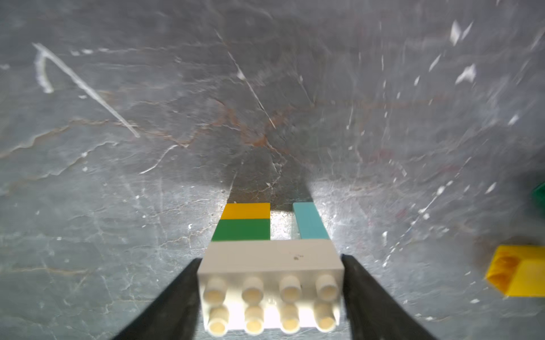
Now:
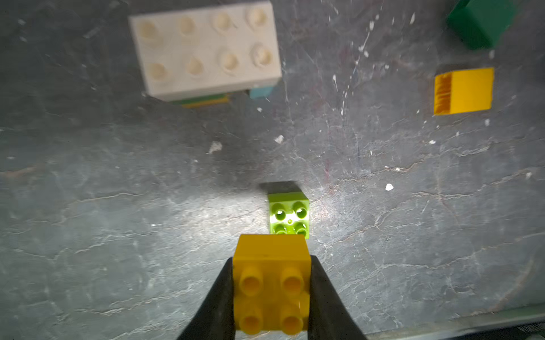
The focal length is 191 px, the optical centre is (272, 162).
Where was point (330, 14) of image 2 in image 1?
[396, 176]
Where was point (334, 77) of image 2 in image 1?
[385, 233]
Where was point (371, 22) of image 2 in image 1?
[441, 187]
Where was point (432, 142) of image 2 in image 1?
[475, 301]
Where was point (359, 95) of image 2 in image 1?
[408, 251]
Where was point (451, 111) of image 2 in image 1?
[508, 293]
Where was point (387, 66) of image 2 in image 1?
[446, 229]
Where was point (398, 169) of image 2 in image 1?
[430, 318]
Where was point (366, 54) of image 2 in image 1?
[426, 217]
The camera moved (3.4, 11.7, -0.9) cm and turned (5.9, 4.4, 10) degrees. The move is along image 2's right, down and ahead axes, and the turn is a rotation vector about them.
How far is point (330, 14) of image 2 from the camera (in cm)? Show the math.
Match in image 1: (396, 176)
Lens distortion: small, but non-square pixels can throw off triangulation
Estimated depth ≈ 14.9 cm
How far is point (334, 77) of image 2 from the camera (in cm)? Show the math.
Match in image 1: (385, 233)
Lens distortion: small
Corrected for the turn = (385, 233) rotated by (-5.9, -4.4, -10) degrees = (382, 233)
Parallax in y = 233 - 77 = 156 px
Pixels from centre = 233 - 162 = 71 px
Depth = (focal length × move down - pixels from centre × move ahead) / parallax = (191 × 11.7 - 71 × (-0.9)) / 156 = (2234.7 - (-63.9)) / 156 = 2298.6 / 156 = 14.7 cm
